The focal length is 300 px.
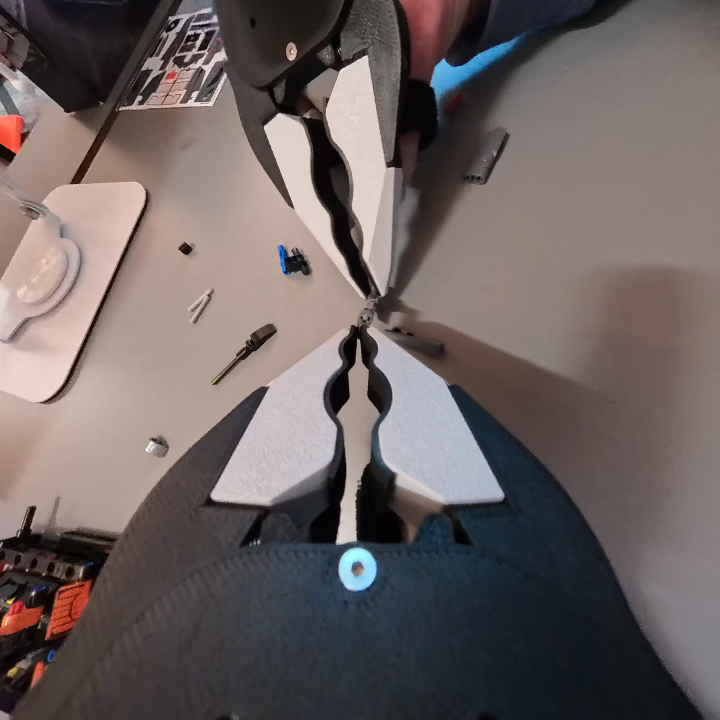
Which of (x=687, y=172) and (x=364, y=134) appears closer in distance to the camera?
(x=364, y=134)

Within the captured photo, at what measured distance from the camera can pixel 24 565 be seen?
187 millimetres

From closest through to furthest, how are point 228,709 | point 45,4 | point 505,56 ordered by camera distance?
point 228,709 → point 505,56 → point 45,4

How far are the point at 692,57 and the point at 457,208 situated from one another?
155 mm

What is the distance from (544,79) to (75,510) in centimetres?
44.5

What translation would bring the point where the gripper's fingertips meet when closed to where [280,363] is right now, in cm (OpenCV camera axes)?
(-5.4, 1.8, 5.3)

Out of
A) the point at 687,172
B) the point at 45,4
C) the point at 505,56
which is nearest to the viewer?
the point at 687,172

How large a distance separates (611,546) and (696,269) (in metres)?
0.139

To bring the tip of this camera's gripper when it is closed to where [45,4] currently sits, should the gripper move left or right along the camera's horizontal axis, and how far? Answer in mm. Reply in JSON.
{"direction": "left", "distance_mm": 327}

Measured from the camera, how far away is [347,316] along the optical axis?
0.652ft

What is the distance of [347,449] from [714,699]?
169 millimetres

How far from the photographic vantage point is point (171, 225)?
0.275 m

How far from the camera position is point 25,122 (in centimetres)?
228.6

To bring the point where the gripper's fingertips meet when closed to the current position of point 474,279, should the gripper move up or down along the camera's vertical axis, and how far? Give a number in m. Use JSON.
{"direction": "up", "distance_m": 0.033}

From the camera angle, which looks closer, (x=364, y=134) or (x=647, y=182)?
(x=364, y=134)

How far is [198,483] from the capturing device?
2.62 inches

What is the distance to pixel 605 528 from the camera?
13.3 cm

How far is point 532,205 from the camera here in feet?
0.598

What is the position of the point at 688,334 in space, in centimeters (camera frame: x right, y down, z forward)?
(15.6, -1.2, 14.3)

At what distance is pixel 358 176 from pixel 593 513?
190mm

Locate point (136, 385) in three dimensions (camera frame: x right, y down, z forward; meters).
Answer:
(-0.174, 0.020, 0.236)

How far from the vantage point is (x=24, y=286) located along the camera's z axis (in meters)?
0.297

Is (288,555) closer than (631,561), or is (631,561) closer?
(288,555)

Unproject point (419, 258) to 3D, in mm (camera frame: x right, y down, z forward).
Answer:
(38, -66, 195)

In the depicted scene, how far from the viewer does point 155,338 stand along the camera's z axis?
0.244m

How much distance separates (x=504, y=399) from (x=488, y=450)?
9.6 centimetres

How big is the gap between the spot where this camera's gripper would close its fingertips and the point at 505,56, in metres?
0.237
